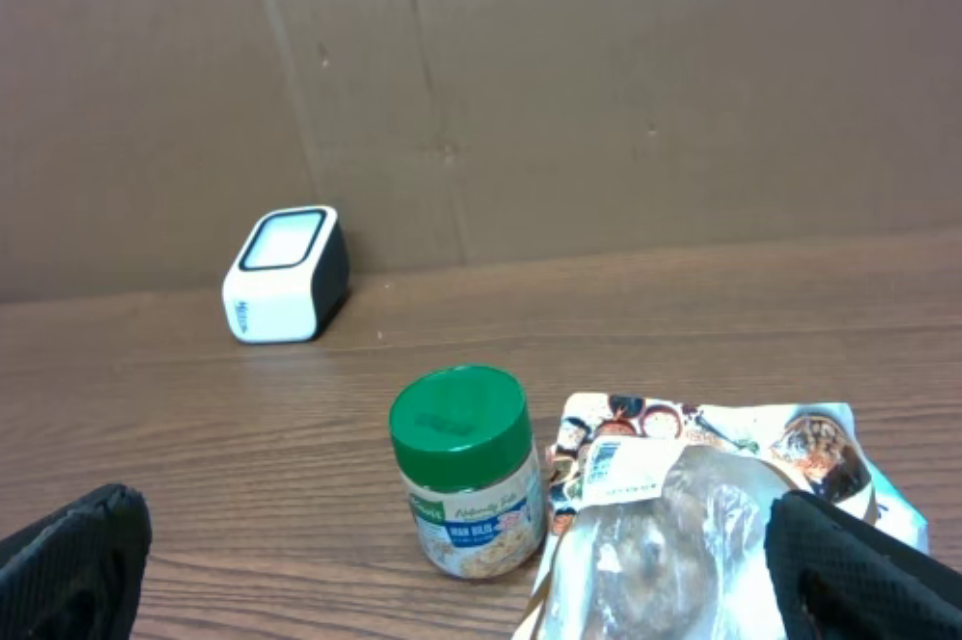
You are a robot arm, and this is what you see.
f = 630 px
How much space is there between your fingertips and the label at <479, 525>? Answer in a sentence.
The label at <479, 525> is located 0.202 metres from the end effector's fingertips.
Work out how far the green cap at <461, 426> is from the camera's viewpoint. Answer in a sentence.
The camera's distance to the green cap at <461, 426> comes out to 0.278 metres.
Which way, and how far, should the hand shift sideways to be centered on the green cap at <461, 426>? Answer in a sentence.
The TCP must translate sideways to align with the green cap at <461, 426>, by 0.005 metres left.
